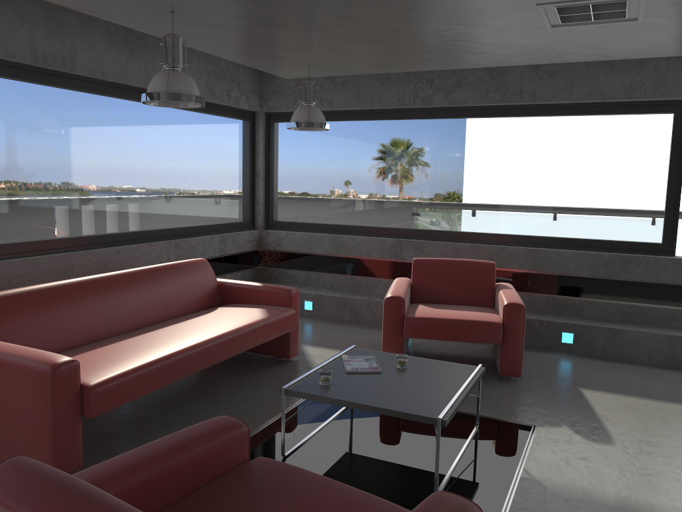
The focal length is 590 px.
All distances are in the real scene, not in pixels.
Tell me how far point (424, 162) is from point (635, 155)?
217cm

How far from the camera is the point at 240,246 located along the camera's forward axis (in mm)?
7254

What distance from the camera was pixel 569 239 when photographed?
617 cm

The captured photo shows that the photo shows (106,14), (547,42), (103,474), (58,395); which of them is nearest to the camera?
(103,474)

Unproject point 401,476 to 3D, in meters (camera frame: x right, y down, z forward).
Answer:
(0.34, 1.23, 3.30)

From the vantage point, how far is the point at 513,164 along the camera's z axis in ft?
20.9

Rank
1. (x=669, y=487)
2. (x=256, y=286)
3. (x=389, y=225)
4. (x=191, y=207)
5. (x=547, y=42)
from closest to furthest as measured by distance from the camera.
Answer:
(x=669, y=487)
(x=547, y=42)
(x=256, y=286)
(x=191, y=207)
(x=389, y=225)

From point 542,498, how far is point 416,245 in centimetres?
391

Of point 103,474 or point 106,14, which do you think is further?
point 106,14

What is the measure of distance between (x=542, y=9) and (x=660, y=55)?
5.62 feet

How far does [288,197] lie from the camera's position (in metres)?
7.60

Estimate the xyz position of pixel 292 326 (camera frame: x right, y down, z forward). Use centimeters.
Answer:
(-42, 60, 508)

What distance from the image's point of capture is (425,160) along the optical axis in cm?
679

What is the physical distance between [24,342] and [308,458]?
190 centimetres

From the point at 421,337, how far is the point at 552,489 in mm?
1883

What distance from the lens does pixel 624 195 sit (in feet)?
19.5

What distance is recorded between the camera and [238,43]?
4.47 m

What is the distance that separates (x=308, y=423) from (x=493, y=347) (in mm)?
2322

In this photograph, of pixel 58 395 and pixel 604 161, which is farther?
pixel 604 161

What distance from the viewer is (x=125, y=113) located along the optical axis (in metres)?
5.62

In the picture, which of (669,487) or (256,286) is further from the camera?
(256,286)

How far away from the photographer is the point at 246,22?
387 cm

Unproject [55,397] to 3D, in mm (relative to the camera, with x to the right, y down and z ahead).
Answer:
(-1464, 722, 3029)
